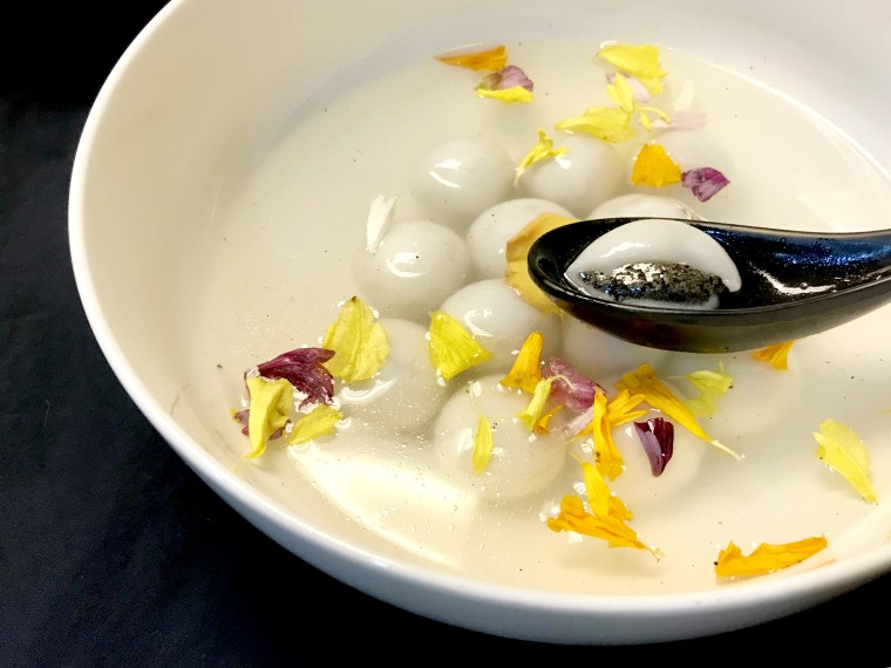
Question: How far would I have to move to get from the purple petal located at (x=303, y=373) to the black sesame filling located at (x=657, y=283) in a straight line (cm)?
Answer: 7.2 cm

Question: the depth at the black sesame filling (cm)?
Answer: 23.1 cm

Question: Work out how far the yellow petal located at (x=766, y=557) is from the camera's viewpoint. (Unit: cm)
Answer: 21.8 cm

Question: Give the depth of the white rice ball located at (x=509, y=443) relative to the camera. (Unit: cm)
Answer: 23.2 cm

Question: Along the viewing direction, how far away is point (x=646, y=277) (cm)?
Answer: 23.2 cm

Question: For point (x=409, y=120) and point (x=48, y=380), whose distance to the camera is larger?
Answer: point (x=409, y=120)

